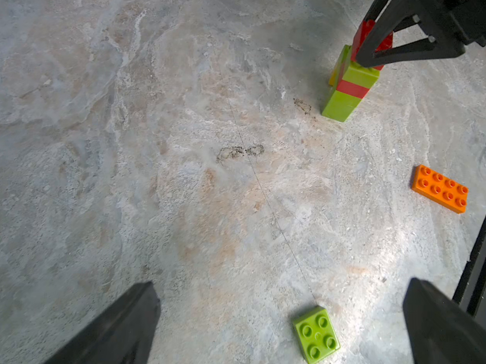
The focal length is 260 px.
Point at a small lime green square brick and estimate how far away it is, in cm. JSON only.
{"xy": [317, 335], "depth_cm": 24.5}
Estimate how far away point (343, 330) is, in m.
0.26
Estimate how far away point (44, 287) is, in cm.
23.5
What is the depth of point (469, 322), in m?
0.07
